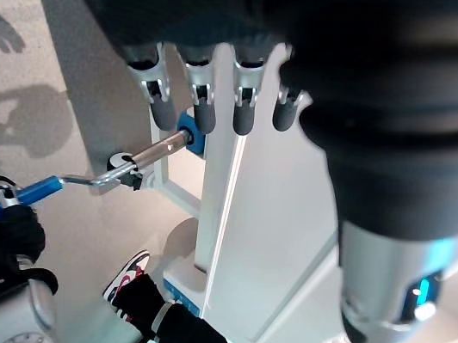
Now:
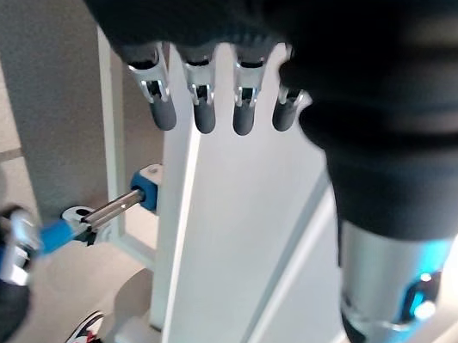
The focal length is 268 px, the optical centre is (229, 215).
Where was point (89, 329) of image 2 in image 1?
[137, 265]
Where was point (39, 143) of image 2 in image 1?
[83, 83]
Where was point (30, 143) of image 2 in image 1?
[75, 84]
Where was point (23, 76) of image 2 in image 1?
[63, 9]
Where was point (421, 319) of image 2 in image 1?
on the gripper
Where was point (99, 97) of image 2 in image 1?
hidden
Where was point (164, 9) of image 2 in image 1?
on the gripper
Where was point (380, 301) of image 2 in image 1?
on the gripper
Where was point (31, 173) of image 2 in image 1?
[78, 115]
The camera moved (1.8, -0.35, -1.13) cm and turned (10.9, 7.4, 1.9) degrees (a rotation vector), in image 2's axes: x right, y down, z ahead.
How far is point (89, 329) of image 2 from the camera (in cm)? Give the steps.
Same point in image 1: (137, 265)
Lens distortion: small
Corrected for the turn = (137, 265) rotated by (-10.9, -7.4, -1.9) degrees = (92, 329)
Parallax in x = 92 − 89 = 3 px, too small to triangulate
Depth ≈ 94.4 cm
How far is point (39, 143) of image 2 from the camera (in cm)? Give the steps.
Same point in image 1: (83, 83)
Lens distortion: small
Corrected for the turn = (83, 83) rotated by (-10.9, -7.4, -1.9) degrees = (44, 139)
Parallax in x = 44 − 39 = 5 px, too small to triangulate
Depth ≈ 62.4 cm
